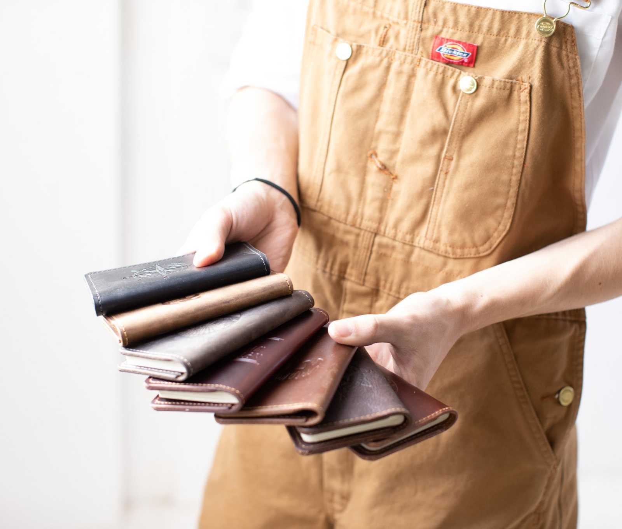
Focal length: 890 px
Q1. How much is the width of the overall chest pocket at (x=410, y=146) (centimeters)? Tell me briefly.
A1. 21.0 cm, roughly.

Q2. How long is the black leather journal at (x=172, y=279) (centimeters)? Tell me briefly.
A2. Maybe 14.3 cm.

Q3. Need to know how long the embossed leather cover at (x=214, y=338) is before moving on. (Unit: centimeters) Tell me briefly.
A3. It's about 15.1 cm long.

